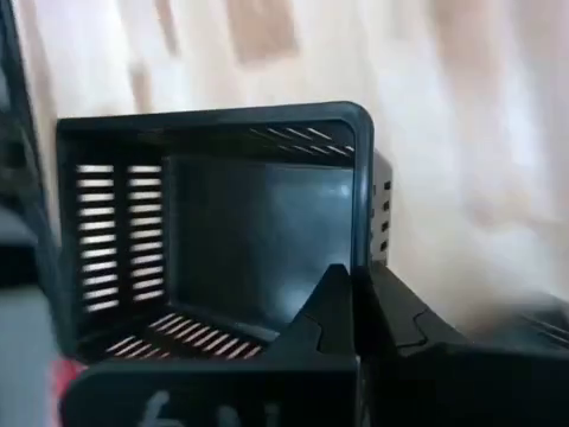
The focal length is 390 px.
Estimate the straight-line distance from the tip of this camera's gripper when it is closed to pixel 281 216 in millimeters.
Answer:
91

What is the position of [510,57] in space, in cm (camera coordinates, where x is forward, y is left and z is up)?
(23.4, -14.3, 9.9)

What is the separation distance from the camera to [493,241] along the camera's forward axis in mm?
237

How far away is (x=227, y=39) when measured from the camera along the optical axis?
0.294 metres

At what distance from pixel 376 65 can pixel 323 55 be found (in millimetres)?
39

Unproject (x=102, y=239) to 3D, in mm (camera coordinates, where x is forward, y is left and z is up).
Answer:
(214, 99, -14)

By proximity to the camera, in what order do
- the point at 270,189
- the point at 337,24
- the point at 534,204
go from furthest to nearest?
the point at 337,24 > the point at 534,204 > the point at 270,189

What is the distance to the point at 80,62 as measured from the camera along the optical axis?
1.106 ft

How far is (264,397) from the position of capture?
0.035 metres

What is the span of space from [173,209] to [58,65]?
21.1 centimetres

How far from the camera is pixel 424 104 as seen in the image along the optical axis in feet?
0.819

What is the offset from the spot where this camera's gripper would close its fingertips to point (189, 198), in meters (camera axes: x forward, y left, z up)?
(0.122, 0.073, 0.028)

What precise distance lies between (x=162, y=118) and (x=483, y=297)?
21.6cm

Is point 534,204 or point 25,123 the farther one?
point 25,123

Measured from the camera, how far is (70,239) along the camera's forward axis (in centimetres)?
20.2

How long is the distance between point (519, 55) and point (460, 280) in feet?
0.486

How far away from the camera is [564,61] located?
0.224m

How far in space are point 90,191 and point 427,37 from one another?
22.8 centimetres

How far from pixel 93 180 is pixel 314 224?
0.120 metres

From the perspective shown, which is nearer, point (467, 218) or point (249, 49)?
point (467, 218)

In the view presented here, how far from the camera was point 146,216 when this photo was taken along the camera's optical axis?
0.230 meters

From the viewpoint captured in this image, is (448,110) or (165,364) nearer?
(165,364)

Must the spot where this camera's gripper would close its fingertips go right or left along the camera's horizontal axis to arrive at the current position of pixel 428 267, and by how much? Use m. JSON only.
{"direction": "right", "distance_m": 0.079}

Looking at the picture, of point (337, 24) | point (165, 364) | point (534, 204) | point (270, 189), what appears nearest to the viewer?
point (165, 364)

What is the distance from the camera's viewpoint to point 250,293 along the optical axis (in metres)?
0.207

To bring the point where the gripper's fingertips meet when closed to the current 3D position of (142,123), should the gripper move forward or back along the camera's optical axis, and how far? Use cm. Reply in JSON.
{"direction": "forward", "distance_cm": 5.8}

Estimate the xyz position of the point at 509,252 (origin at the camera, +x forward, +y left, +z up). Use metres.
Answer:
(0.234, -0.143, -0.025)
